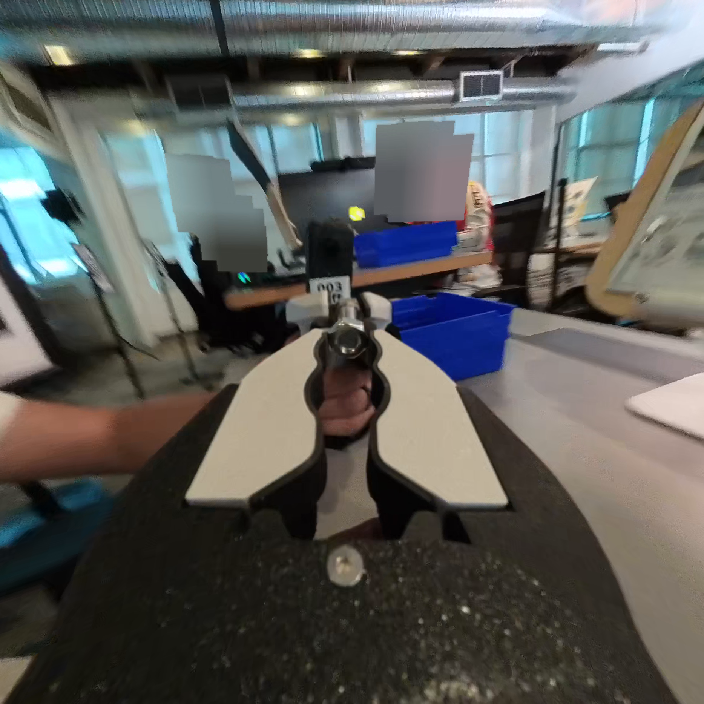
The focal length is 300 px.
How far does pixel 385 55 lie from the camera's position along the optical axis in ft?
12.735

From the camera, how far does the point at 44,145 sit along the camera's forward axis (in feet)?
11.056

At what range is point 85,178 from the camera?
381.5 centimetres

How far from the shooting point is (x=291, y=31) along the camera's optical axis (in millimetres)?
2644

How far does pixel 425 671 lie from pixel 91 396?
3.721 meters

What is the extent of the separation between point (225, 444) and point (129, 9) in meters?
3.723

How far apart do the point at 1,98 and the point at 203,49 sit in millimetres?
2103

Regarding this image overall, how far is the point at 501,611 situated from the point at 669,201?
443 mm

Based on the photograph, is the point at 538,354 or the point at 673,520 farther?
the point at 538,354

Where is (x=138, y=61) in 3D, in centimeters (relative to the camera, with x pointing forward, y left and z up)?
(326.0, 228.7, 308.0)

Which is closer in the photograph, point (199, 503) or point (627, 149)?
point (199, 503)

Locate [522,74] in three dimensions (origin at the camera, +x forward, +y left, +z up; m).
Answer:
(4.720, -2.570, 4.187)

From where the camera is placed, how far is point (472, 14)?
289.5 centimetres

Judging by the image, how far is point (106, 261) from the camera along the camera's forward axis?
13.286ft

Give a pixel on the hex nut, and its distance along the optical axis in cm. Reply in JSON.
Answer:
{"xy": [346, 341], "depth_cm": 13.6}

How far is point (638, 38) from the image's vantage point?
3684 mm

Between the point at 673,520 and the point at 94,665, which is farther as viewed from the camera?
the point at 673,520

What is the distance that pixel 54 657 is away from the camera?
0.041 m
